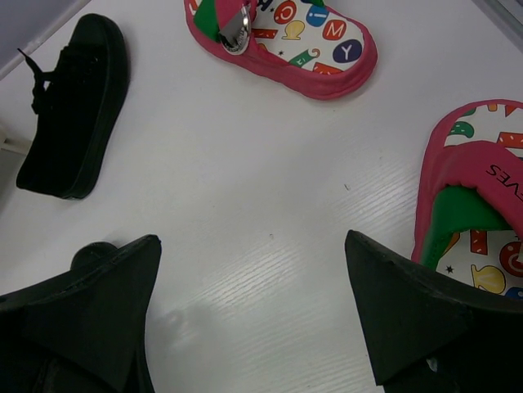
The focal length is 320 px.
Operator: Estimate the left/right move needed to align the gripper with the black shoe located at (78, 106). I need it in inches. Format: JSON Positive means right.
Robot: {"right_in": -8.8}
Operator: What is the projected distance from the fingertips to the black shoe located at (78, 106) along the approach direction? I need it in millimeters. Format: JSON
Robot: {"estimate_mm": 263}
